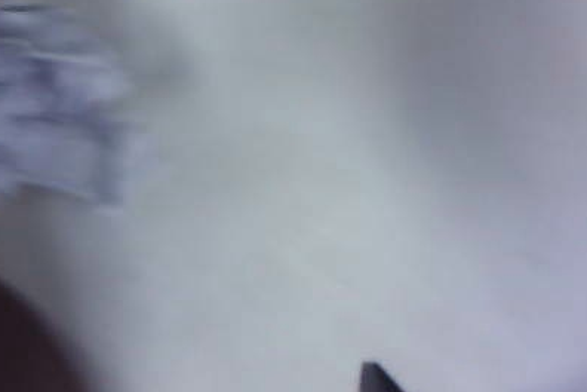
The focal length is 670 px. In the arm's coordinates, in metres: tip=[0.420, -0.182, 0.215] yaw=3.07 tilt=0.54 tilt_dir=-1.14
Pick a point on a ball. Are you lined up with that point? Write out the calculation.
Ball: at (24, 107)
Spot straight below the gripper: (279, 213)
Offset right in the picture ≈ -0.075 m
Offset up in the picture ≈ 0.031 m
Picture right, in the arm's axes = (cos(yaw), sin(yaw)) = (cos(3.07), sin(3.07)) = (-0.997, 0.072)
Picture up, in the arm's axes = (-sin(yaw), cos(yaw)) = (-0.072, -0.997)
Move = offset right × picture right + offset up × picture up = -0.075 × (-0.997, 0.072) + 0.031 × (-0.072, -0.997) = (0.073, -0.036) m
Target = tip + move = (0.420, -0.182) + (0.073, -0.036) = (0.493, -0.218) m
Distance to move = √(0.073² + (-0.036)²) = 0.081 m
Lined up (within 0.02 m)? 0.081 ≥ 0.02, so no
